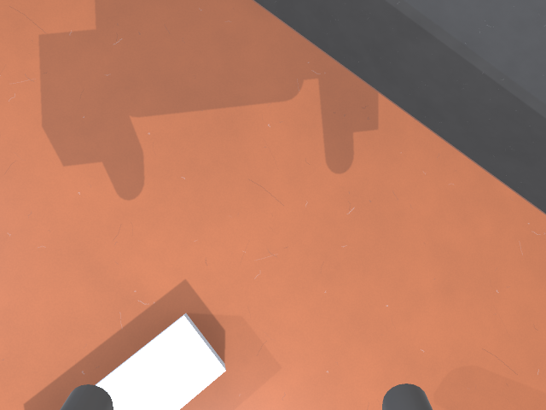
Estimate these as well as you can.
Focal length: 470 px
How far in front of the tool tip does the block seen at 165,371 sit along the gripper's pointing direction, ignoring sideways offset? (in mm) Answer in a sentence.
The gripper's remaining advance to be level with the block seen at 165,371 is 69 mm.

The block seen at 165,371 — left of the gripper or not? Yes or no?
yes

How big is the sideways gap from the hand to the spot at 143,339, and which way? (in mm) Answer in a sentence.
Measured left/right from the fingertips, the spot at 143,339 sits 59 mm left.

How far does the hand need to go straight ahead to be even with the spot at 113,55? (in mm) Answer in a sentence.
The forward offset of the spot at 113,55 from the gripper's fingertips along the gripper's axis is 154 mm.

